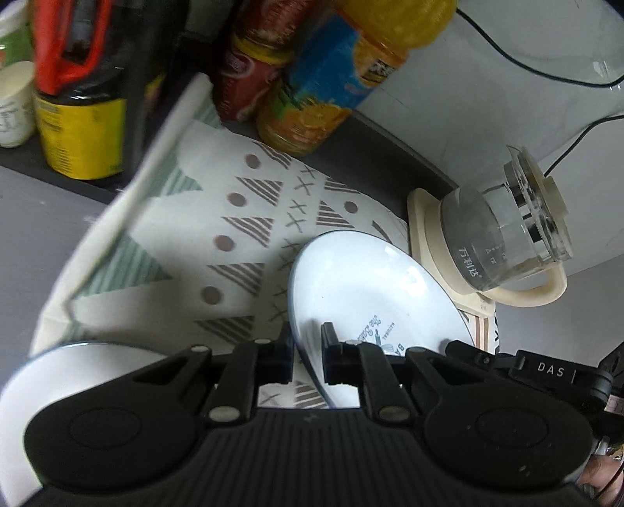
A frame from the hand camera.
Between pixel (413, 146) and the red can @ (254, 70), the lens is nearest to the red can @ (254, 70).
Between pixel (379, 439) and pixel (324, 279), the one that lies farther from the camera is pixel (324, 279).
The red can @ (254, 70) and pixel (245, 402) sit about 26.3 cm from each other.
